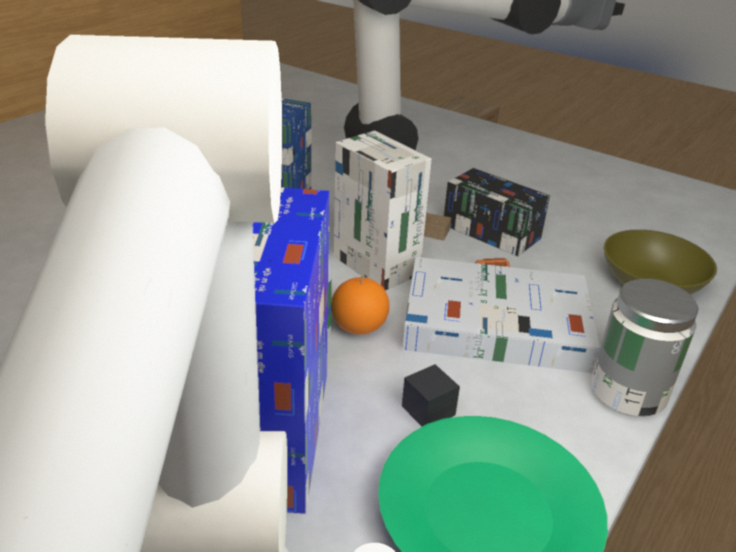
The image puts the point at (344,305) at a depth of 774 millimeters.
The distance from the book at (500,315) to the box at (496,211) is 210 millimeters.
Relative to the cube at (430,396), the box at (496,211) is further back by 282 millimeters.
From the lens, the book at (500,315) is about 792 millimeters away.
